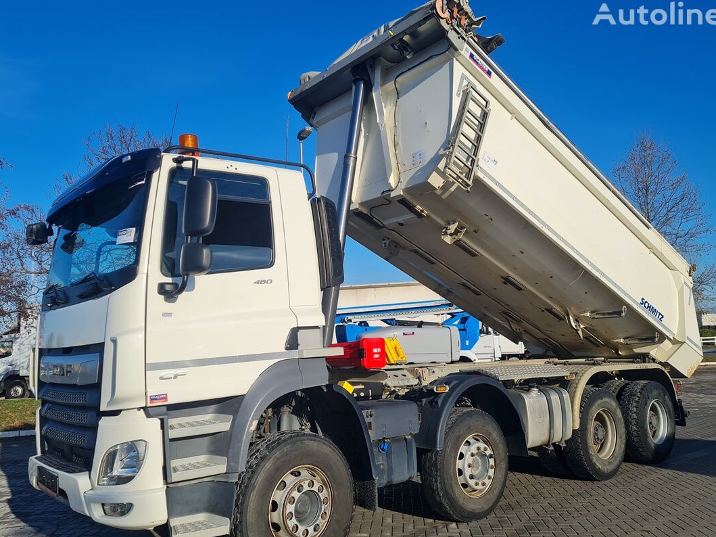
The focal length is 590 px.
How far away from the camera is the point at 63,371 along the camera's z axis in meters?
4.19

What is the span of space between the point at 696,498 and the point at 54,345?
20.8ft

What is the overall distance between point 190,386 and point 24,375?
19.1 meters

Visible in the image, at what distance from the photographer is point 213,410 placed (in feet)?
13.2

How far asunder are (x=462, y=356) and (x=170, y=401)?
8.19 metres

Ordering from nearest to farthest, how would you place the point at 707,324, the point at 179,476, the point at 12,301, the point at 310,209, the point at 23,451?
the point at 179,476 < the point at 310,209 < the point at 23,451 < the point at 12,301 < the point at 707,324

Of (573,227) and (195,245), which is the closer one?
(195,245)

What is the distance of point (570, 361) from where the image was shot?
25.3 ft

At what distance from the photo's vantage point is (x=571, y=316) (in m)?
7.65

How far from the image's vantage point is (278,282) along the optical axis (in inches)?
176

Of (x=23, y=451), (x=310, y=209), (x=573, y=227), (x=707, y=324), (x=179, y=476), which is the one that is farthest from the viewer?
(x=707, y=324)

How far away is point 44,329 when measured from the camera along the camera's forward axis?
15.3ft

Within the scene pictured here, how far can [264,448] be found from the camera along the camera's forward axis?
408 centimetres

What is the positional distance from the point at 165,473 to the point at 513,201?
13.5 ft

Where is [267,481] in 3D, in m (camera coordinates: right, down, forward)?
(-0.62, 1.45, 4.00)

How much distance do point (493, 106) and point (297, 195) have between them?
2.39m

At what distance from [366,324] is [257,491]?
47.8ft

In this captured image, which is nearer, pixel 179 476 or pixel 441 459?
pixel 179 476

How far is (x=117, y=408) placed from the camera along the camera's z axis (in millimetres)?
3690

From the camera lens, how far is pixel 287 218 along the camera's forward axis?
4641 millimetres

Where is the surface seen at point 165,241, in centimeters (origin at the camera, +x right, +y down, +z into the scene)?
(-130, -18, 399)

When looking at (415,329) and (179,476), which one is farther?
(415,329)

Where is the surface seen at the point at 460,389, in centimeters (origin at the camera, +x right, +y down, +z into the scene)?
(96, 113, 555)
